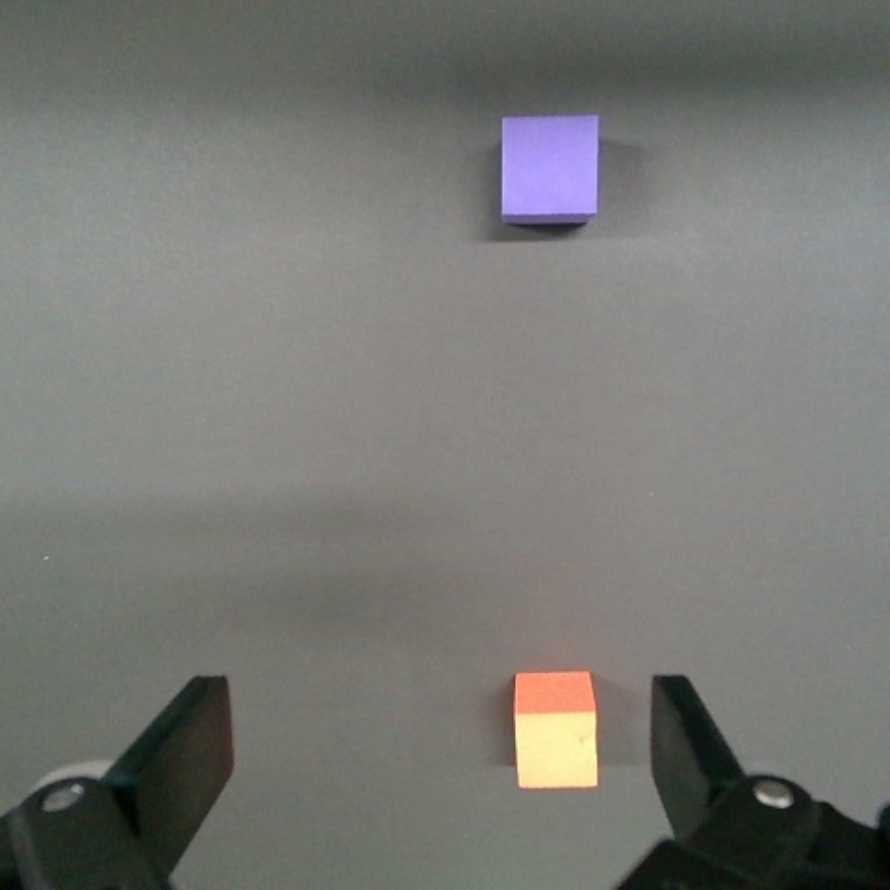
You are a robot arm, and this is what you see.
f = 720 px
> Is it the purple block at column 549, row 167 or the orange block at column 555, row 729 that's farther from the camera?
The orange block.
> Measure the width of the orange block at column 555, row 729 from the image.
Probably around 6 centimeters.
